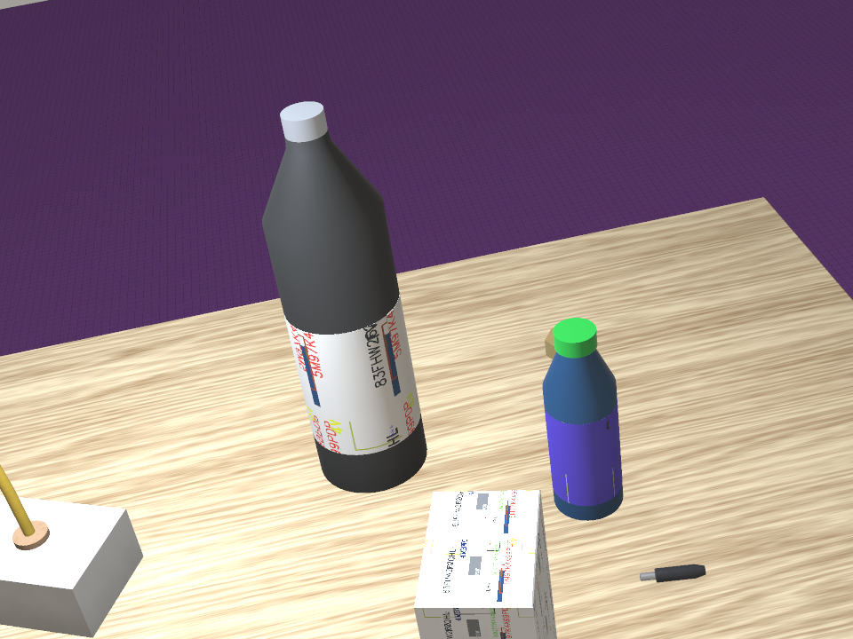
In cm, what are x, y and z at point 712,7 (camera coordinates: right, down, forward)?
(94.1, -102.9, 410.0)

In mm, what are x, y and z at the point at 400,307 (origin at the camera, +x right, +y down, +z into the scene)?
(-20, -9, 929)

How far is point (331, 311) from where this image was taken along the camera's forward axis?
88.5 centimetres

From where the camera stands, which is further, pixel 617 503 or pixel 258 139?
pixel 258 139

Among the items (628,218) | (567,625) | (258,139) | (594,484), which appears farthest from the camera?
(258,139)

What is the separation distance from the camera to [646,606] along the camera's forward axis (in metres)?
0.851

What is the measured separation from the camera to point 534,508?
2.368 ft

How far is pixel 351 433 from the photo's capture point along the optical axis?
95.0cm

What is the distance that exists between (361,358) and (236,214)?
8.260 ft

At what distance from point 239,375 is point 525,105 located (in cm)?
267.5

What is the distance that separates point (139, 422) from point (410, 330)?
25.9 cm

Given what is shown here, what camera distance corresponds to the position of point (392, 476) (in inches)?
38.53

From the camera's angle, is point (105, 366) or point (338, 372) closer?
point (338, 372)

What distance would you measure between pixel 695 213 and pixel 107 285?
2.171 meters

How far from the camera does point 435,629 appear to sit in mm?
680

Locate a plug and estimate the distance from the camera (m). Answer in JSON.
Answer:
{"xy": [674, 573], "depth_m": 0.861}

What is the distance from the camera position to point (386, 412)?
945 millimetres

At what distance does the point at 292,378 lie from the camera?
1.124m
